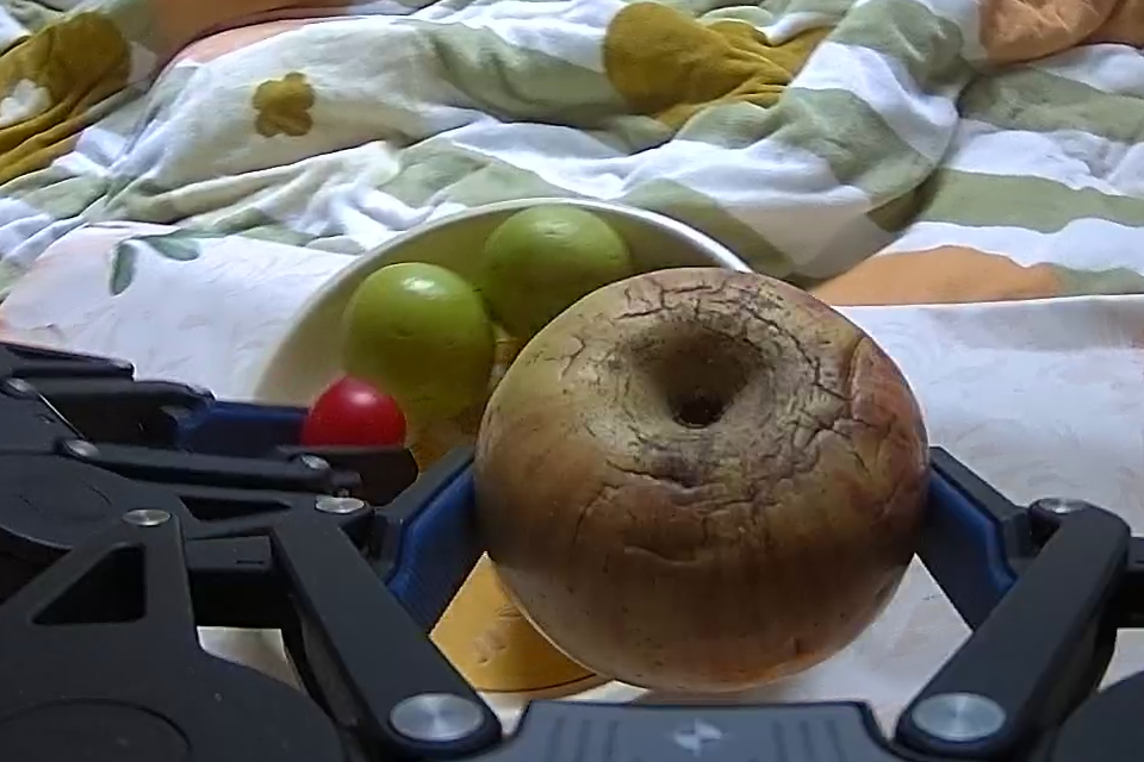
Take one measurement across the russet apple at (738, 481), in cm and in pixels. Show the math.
Physical span ≈ 6.1 cm
Edges: (476, 481), (927, 481)
Span in pixels = 927 - 476 = 451 px
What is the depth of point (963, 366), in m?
0.307
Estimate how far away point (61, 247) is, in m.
0.394
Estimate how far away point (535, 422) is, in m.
0.116
